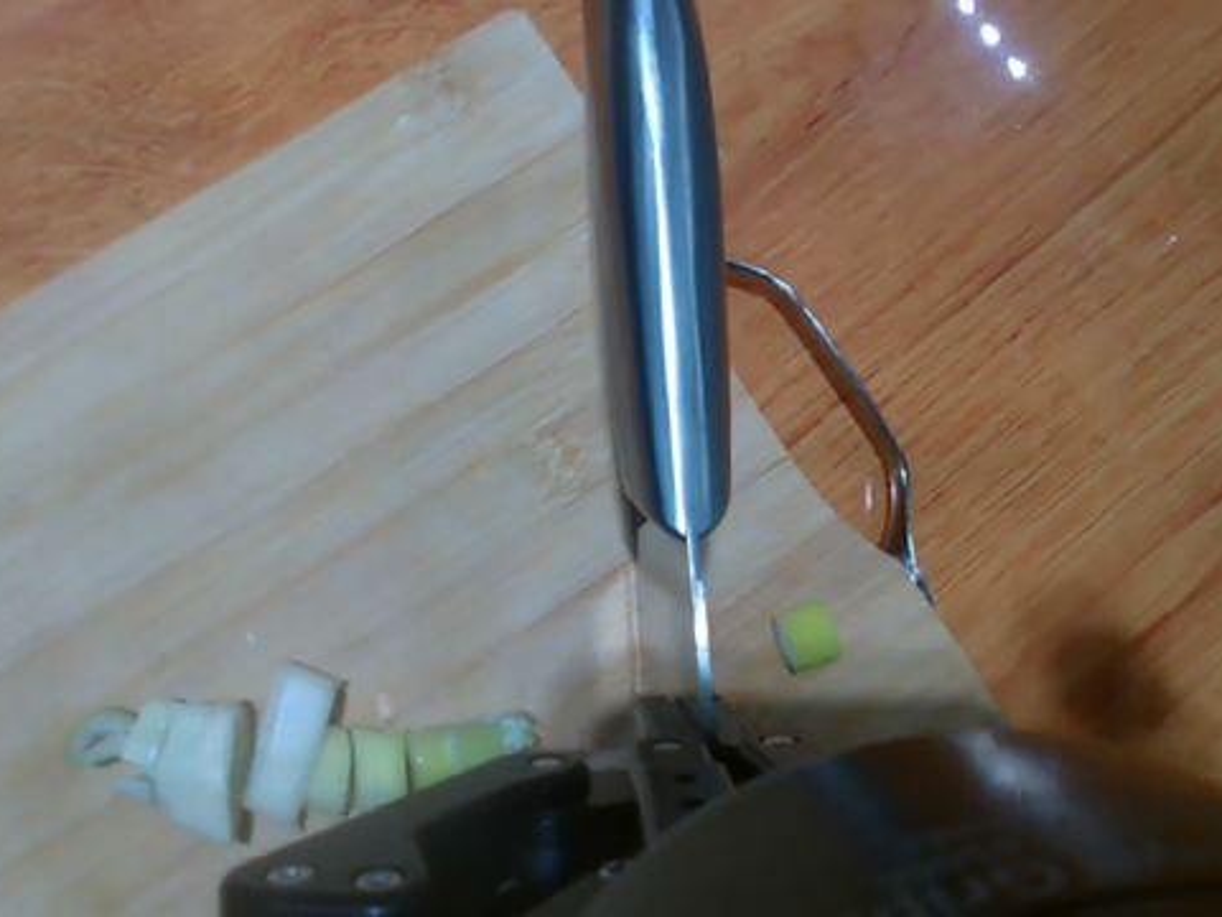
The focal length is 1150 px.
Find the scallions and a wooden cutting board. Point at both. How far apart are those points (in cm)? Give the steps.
Scallions: at (304, 760), depth ≈ 25.5 cm
Wooden cutting board: at (39, 485), depth ≈ 27.1 cm
Gap across the image ≈ 8.9 cm
Depth gap = 27.1 − 25.5 = 1.6 cm
Straight-line distance = √(gap across the image² + depth gap²) = √(8.9² + 1.6²) = 9.0 cm
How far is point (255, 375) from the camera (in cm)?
27.7
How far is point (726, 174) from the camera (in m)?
0.302
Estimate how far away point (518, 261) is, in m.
0.283
